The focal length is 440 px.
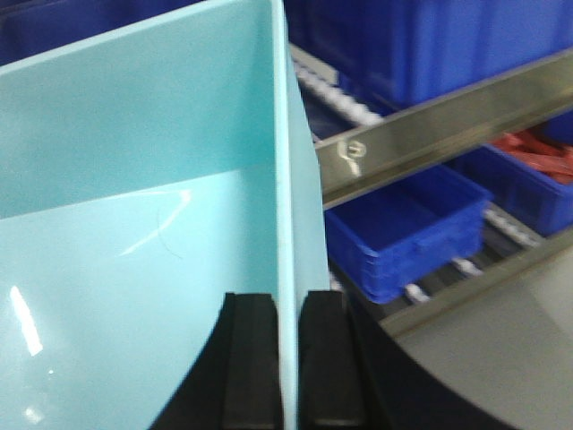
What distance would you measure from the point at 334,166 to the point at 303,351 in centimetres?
47.1

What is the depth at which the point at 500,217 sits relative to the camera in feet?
3.634

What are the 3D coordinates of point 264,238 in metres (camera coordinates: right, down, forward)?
(-0.011, 0.019, 0.227)

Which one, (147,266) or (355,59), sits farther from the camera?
(355,59)

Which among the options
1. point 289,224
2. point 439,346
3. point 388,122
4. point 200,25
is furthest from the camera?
point 439,346

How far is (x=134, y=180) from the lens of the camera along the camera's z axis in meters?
0.251

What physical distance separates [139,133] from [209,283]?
0.280 feet

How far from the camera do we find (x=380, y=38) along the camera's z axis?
0.570 meters

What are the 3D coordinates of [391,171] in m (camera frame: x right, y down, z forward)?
(0.143, -0.040, 0.596)

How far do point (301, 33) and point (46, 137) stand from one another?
2.199 ft

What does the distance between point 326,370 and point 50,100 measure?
194 mm

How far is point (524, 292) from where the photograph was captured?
1.334 metres

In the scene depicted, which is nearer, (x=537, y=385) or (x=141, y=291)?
(x=141, y=291)

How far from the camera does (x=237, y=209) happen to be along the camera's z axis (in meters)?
0.239

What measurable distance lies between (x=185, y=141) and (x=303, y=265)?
0.124 meters

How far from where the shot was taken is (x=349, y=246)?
96.0cm

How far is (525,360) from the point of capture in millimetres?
1119

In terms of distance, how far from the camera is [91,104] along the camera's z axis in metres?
0.219

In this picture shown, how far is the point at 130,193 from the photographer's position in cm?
25.7

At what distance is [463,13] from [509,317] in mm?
923

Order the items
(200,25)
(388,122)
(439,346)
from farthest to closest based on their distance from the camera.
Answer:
1. (439,346)
2. (388,122)
3. (200,25)

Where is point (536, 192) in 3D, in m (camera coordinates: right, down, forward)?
(0.547, -0.020, 0.972)

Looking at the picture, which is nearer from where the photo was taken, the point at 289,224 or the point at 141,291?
the point at 289,224
